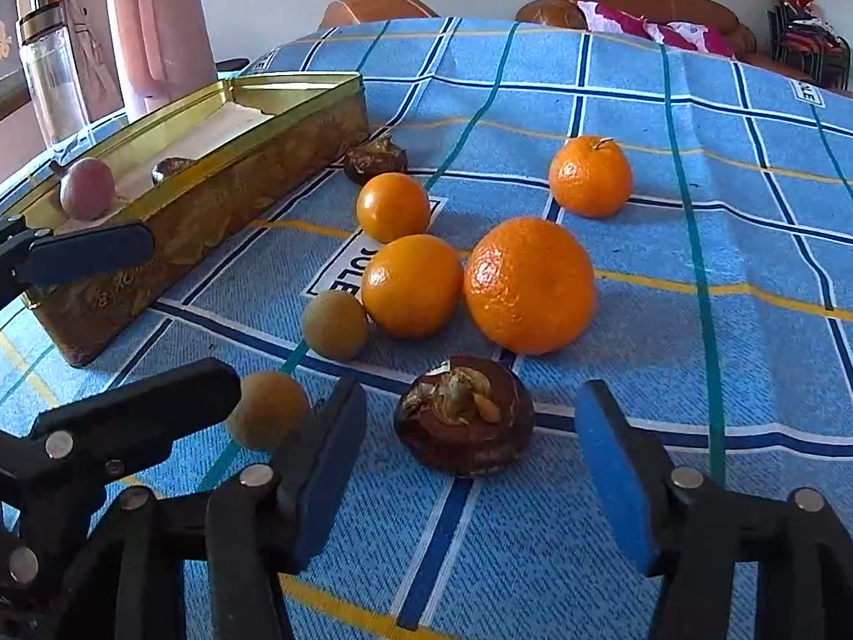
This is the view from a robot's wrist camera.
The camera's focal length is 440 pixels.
deeper of the orange @ <528, 280> and the dark brown chestnut-like fruit @ <464, 416>:
The orange.
Euclidean distance the orange @ <528, 280> to the dark brown chestnut-like fruit @ <464, 416>:
5 centimeters.
the dark brown chestnut-like fruit @ <464, 416>_width:
4 centimeters.
the orange @ <528, 280> width, estimated:
4 centimeters.
